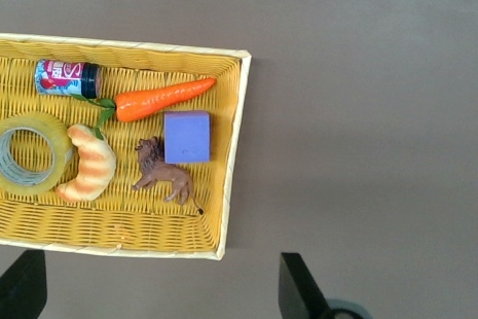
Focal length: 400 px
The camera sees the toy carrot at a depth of 54.0 cm.
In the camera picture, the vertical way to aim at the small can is up.
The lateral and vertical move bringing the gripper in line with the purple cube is 0.6 cm to the right and 0.3 cm up.
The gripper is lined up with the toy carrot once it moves 6.8 cm to the left and 3.1 cm up.
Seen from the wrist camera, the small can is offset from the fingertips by 16.2 cm to the left.
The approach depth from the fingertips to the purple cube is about 36.4 cm.
